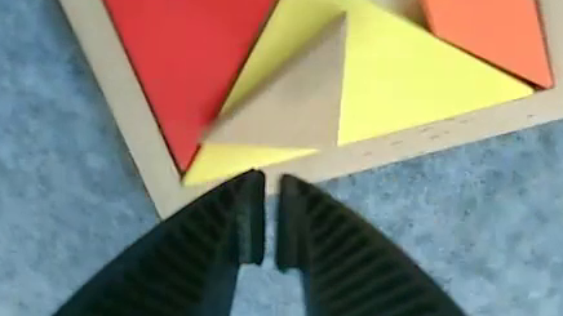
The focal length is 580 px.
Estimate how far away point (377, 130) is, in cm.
15.2
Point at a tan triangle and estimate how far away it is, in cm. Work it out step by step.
Location: (293, 111)
Endpoints: (272, 76), (331, 146)
Size in the image = √((331 − 272)² + (146 − 76)²) = 92 px
True size ≈ 2.5 cm
Depth = focal length × true size ÷ size in the image = 580 × 2.5 ÷ 92 = 15.8 cm
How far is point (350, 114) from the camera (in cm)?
15.0
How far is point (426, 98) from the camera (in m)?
0.15
